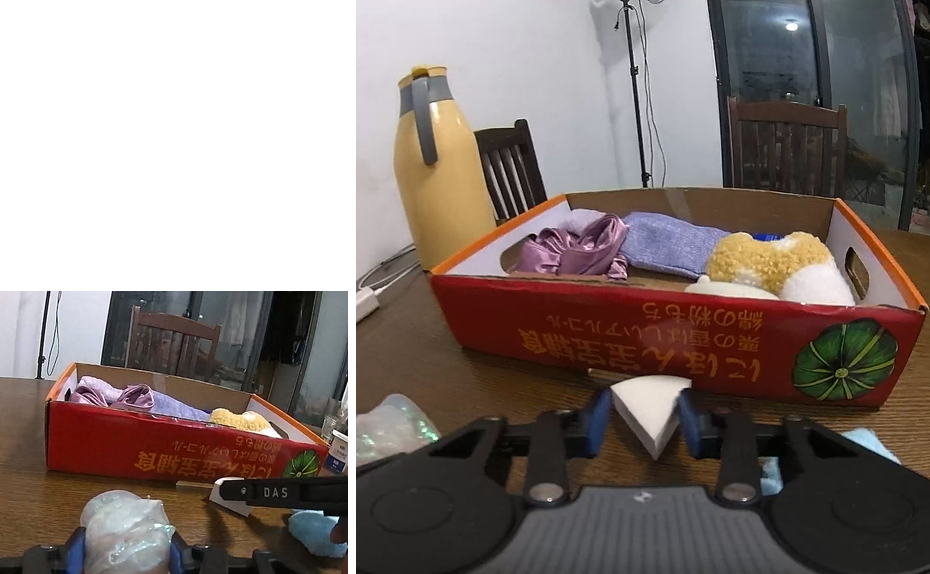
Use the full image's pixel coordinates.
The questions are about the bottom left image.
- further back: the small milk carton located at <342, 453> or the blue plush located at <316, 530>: the small milk carton
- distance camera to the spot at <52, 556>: 9 centimetres
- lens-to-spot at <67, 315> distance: 162 centimetres
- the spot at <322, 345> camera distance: 226 centimetres
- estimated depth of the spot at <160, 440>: 26 centimetres
